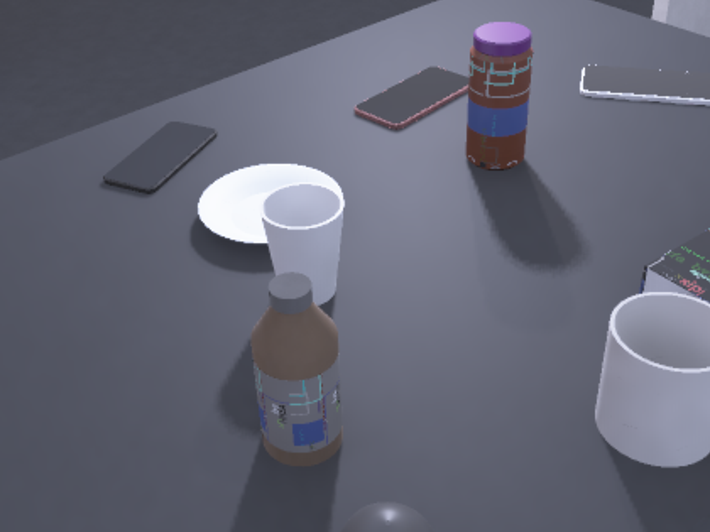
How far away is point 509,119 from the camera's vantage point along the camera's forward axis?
3.256 feet

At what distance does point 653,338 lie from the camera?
0.741m

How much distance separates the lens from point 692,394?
66.1 cm

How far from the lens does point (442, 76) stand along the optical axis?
120.9cm

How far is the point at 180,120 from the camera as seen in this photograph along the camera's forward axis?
1.156 metres

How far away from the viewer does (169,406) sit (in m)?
0.760

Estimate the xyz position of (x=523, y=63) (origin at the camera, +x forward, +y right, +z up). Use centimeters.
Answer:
(96.0, 17.0, 20.6)

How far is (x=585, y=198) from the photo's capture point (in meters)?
0.988

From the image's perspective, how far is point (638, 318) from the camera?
0.726 metres

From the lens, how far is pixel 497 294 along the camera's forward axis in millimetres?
866
